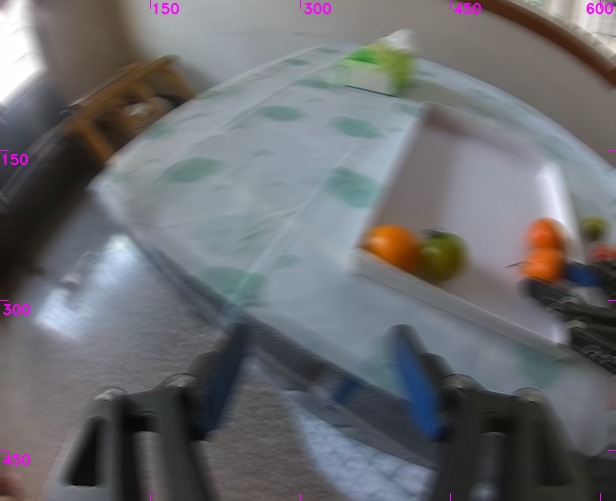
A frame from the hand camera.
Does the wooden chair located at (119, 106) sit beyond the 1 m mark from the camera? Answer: Nope
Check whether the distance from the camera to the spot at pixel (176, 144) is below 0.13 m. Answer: Nope
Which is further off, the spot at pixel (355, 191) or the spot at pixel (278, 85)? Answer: The spot at pixel (278, 85)
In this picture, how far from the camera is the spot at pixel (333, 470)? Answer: Approximately 0.343 m
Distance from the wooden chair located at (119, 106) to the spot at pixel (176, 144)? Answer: Approximately 0.468 m
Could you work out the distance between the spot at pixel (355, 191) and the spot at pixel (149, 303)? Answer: Approximately 0.928 m
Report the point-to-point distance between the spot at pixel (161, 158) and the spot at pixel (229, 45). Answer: Approximately 1.228 m
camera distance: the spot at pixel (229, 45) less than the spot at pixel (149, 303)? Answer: Nope
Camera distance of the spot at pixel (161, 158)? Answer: Approximately 0.292 m
